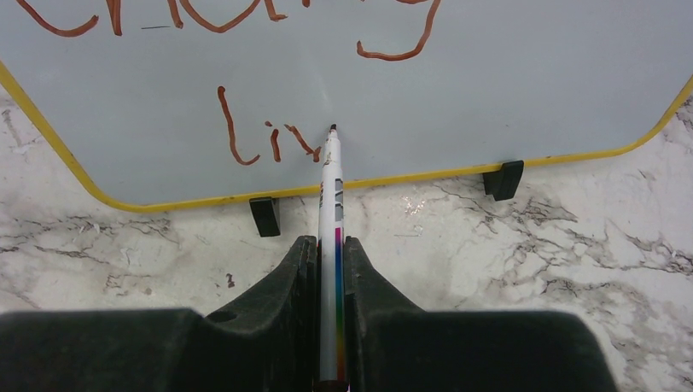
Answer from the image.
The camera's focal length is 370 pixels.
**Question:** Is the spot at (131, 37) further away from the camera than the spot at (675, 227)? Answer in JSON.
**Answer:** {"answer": false}

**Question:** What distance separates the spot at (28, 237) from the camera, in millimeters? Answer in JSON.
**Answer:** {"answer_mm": 237}

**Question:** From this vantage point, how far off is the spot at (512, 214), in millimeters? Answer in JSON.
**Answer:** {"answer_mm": 265}

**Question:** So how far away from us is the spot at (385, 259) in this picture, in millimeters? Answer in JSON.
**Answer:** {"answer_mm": 254}

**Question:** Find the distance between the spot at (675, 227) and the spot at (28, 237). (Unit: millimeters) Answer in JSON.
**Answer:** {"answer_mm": 454}

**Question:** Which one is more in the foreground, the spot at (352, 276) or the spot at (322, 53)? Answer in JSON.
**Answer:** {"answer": "spot at (352, 276)"}

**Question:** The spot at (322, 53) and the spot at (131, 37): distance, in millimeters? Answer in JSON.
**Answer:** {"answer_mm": 79}

